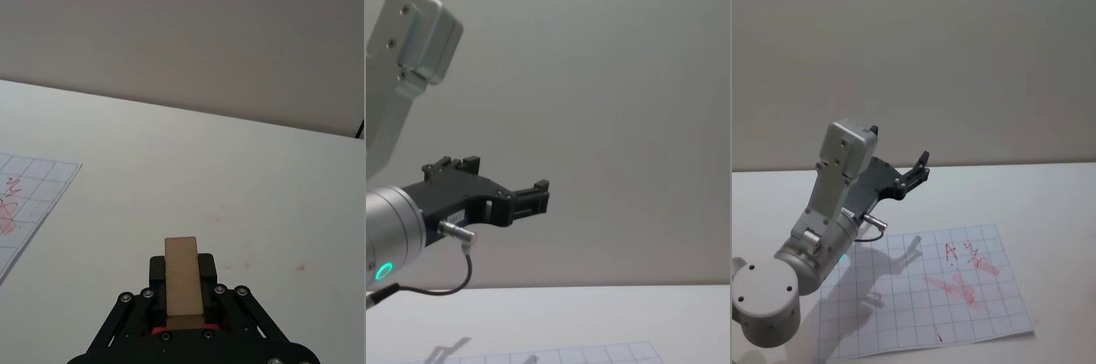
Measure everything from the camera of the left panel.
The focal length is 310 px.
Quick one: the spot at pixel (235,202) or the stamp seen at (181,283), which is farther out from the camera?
the spot at pixel (235,202)
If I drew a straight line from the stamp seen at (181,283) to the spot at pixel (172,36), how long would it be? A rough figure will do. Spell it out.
thirty-two centimetres
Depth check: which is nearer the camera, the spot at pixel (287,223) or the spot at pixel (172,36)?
the spot at pixel (287,223)
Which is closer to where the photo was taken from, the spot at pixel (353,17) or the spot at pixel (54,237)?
the spot at pixel (54,237)
